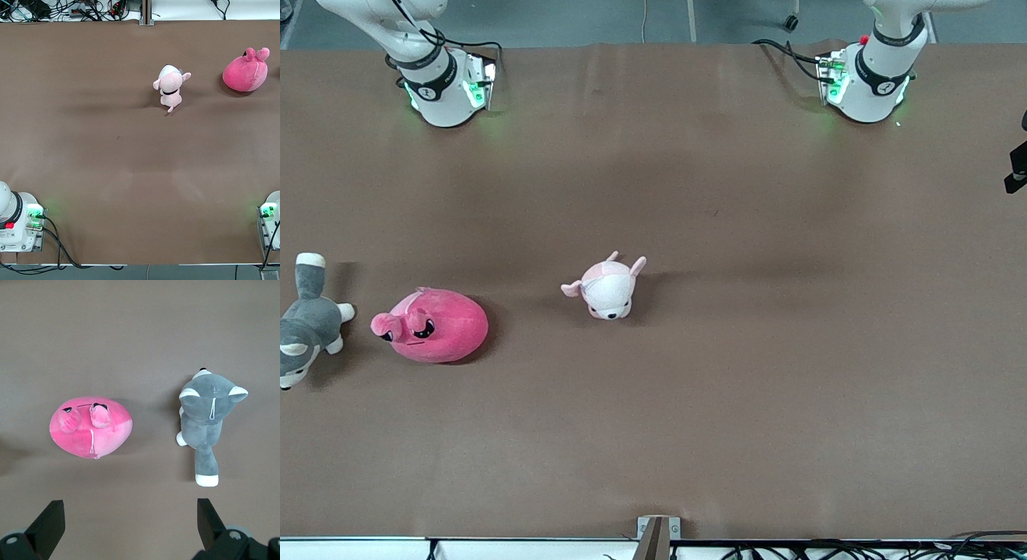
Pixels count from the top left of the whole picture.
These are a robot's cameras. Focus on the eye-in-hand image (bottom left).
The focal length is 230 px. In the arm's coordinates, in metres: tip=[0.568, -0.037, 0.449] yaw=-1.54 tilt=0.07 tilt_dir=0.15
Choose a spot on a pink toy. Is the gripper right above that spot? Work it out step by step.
Pink toy: at (91, 427)
Spot straight below the gripper: (142, 435)
Gap right in the picture ≈ -0.100 m
Gap up in the picture ≈ 0.035 m
Picture right, in the arm's axes = (cos(yaw), sin(yaw)) = (cos(-1.54), sin(-1.54)) = (0.031, -1.000)
Picture up, in the arm's axes = (-sin(yaw), cos(yaw)) = (1.000, 0.031)
Move = gap right × picture right + gap up × picture up = -0.100 × (0.031, -1.000) + 0.035 × (1.000, 0.031) = (0.032, 0.101) m
New position = tip + move = (0.568, -0.037) + (0.032, 0.101) = (0.600, 0.064) m
Distance to move = √(0.032² + 0.101²) = 0.106 m
Lined up (within 0.02 m)? 0.106 ≥ 0.02, so no
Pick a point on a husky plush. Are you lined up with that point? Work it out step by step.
Husky plush: at (207, 417)
Spot straight below the gripper: (142, 435)
Gap right in the picture ≈ 0.142 m
Gap up in the picture ≈ 0.051 m
Picture right, in the arm's axes = (cos(yaw), sin(yaw)) = (cos(-1.54), sin(-1.54)) = (0.031, -1.000)
Picture up, in the arm's axes = (-sin(yaw), cos(yaw)) = (1.000, 0.031)
Move = gap right × picture right + gap up × picture up = 0.142 × (0.031, -1.000) + 0.051 × (1.000, 0.031) = (0.055, -0.140) m
New position = tip + move = (0.568, -0.037) + (0.055, -0.140) = (0.623, -0.177) m
Distance to move = √(0.055² + (-0.140)²) = 0.150 m
Lined up (within 0.02 m)? 0.150 ≥ 0.02, so no
